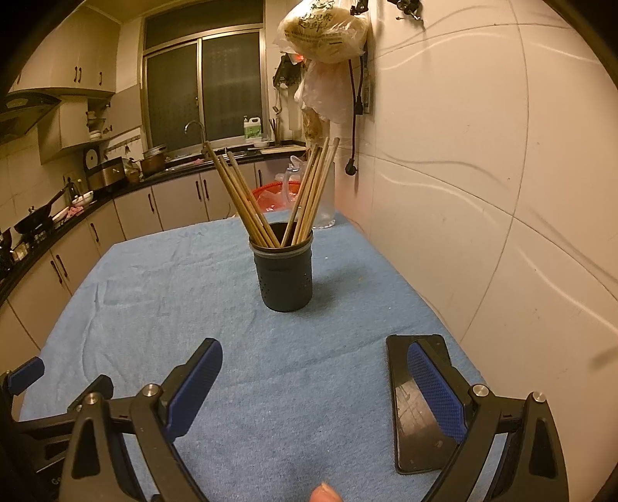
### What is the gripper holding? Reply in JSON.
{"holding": null}

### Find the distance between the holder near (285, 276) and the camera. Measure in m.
About 0.288 m

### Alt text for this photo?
A dark pot of wooden sticks stands on a cloth-covered table in a kitchen.

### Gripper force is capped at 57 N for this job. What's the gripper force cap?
57 N

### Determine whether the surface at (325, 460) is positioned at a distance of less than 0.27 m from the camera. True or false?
True

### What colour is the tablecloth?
Blue

